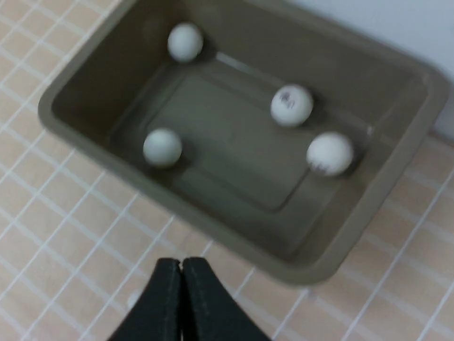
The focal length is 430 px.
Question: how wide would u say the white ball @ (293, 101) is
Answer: Roughly 0.038 meters

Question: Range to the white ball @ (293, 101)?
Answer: Roughly 0.417 meters

